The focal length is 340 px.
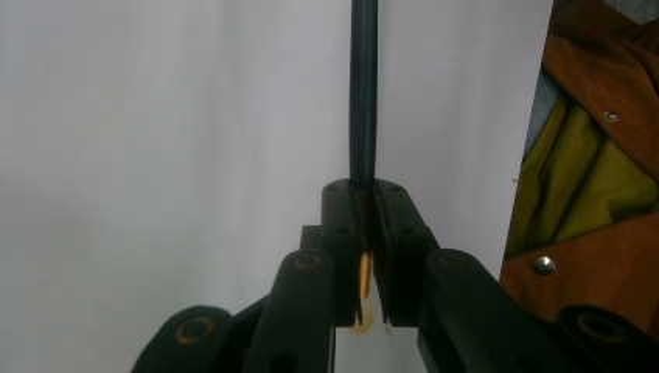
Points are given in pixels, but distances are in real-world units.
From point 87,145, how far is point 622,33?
47.0 centimetres

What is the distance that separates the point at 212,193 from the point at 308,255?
117mm

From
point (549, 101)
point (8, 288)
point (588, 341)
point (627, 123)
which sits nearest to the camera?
point (588, 341)

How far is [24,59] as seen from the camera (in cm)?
16.7

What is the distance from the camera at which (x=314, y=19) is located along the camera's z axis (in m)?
0.186

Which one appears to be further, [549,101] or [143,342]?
[549,101]

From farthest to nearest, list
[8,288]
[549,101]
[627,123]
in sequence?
1. [549,101]
2. [627,123]
3. [8,288]

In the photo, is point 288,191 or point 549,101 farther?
point 549,101

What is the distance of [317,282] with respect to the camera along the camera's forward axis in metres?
0.064

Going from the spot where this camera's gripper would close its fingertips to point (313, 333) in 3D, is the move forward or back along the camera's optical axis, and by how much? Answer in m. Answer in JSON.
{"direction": "back", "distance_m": 0.061}

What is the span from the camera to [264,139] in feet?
0.590

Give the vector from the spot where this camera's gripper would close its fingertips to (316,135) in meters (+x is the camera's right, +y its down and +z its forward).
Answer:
(-0.017, -0.035, 0.070)

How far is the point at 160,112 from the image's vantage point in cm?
17.4

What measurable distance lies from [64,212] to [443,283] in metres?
0.185

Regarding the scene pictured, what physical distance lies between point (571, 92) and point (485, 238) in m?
0.161

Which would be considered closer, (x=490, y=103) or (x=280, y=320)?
(x=280, y=320)

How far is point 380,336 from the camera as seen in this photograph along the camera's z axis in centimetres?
18.3

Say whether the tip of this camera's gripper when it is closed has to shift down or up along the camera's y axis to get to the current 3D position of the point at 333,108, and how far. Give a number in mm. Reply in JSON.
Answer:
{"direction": "up", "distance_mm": 50}

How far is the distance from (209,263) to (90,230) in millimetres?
60

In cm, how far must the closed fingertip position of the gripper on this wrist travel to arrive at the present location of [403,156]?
8.5

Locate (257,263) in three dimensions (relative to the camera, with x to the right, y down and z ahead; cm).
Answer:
(-3.8, 4.0, 17.6)

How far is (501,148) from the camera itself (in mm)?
196

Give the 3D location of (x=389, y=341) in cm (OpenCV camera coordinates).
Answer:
(3.2, 8.4, 18.3)

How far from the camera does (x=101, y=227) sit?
0.551ft

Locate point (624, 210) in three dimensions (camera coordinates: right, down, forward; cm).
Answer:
(20.6, 1.7, 23.4)

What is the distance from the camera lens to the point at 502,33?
200mm

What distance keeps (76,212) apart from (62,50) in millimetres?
82
